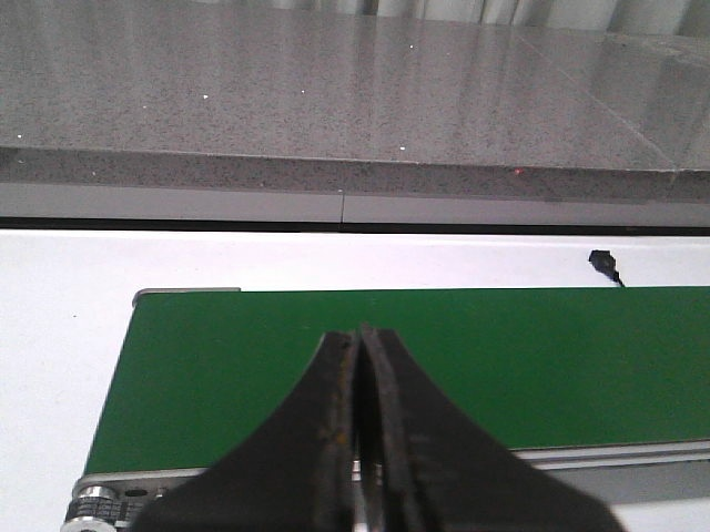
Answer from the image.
Q1. Not the pixel distance, the real one: how far is the spot at pixel x=90, y=343 from the green belt @ x=222, y=355, in millimetres? Tell me briefly.
A1. Around 158 millimeters.

Q2. Estimate how far from the lens the green belt @ x=222, y=355 is. Answer in millimetres. Tell me briefly.
A2. Somewhere near 377 millimeters.

Q3. Given the spot at pixel x=358, y=131 and the spot at pixel x=639, y=297, return the one farther from the camera. Tell me briefly.
A3. The spot at pixel x=358, y=131 is the more distant one.

